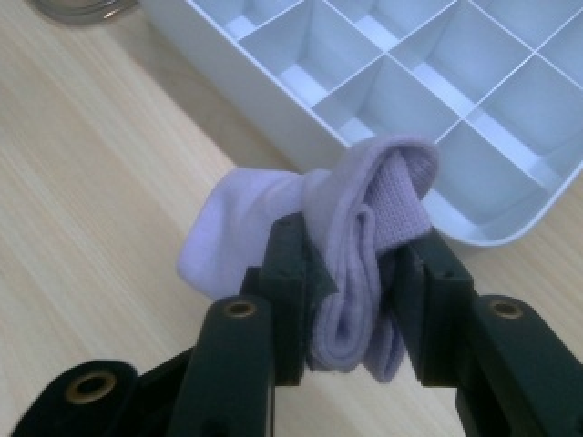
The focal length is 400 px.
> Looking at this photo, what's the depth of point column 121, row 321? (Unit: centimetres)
about 23.5 centimetres
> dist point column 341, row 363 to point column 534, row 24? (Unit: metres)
about 0.340 metres
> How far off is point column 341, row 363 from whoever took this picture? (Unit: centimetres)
about 8.9 centimetres
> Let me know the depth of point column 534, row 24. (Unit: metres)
about 0.305 metres
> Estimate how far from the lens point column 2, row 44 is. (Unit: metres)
about 0.291 metres
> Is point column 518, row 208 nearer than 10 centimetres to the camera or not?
no
